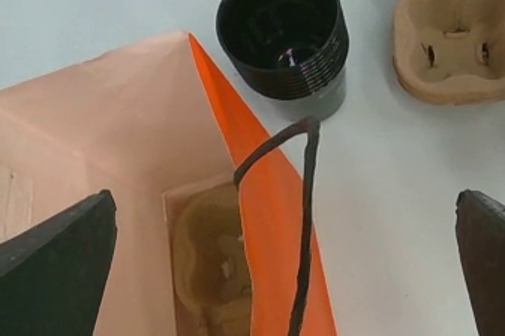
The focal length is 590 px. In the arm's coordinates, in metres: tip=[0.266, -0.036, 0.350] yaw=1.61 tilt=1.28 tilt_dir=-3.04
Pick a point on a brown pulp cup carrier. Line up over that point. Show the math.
Brown pulp cup carrier: pixel (462, 23)
Spot straight below the gripper: (384, 315)
Error right in the image ~ 0.085 m
Error up in the image ~ 0.232 m
Image right, in the arm's axes = (cos(yaw), sin(yaw)) = (cos(1.61), sin(1.61)) = (-0.039, 0.999)
Image up, in the arm's axes = (-sin(yaw), cos(yaw)) = (-0.999, -0.039)
Move = error right * image right + error up * image up = 0.085 * (-0.039, 0.999) + 0.232 * (-0.999, -0.039) = (-0.235, 0.076) m
Goal = tip + move = (0.266, -0.036) + (-0.235, 0.076) = (0.031, 0.040) m
Length of the move = sqrt((-0.235)**2 + 0.076**2) = 0.247 m
Already lined up (within 0.02 m)? 0.247 >= 0.02, so no
